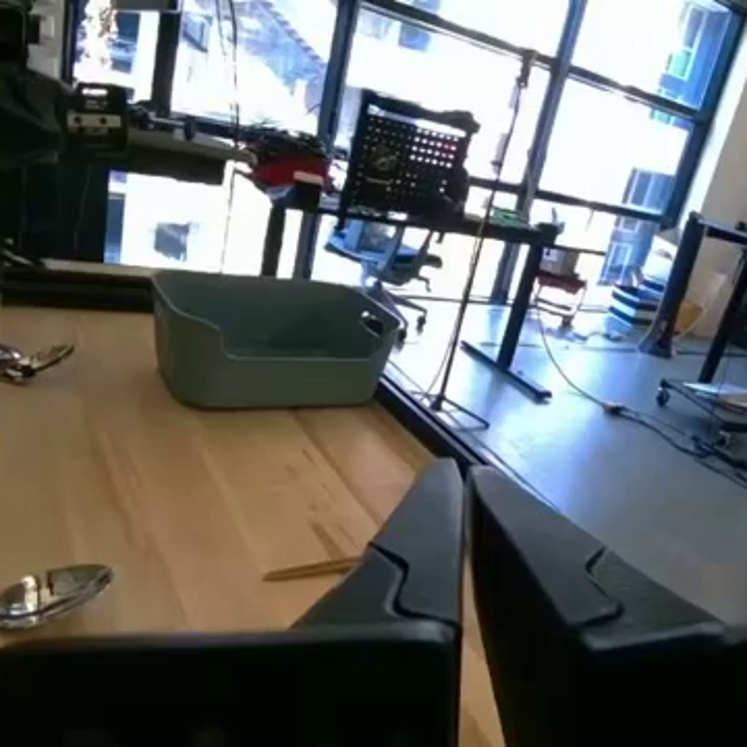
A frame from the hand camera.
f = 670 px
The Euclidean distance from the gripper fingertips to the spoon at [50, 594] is 28 centimeters.
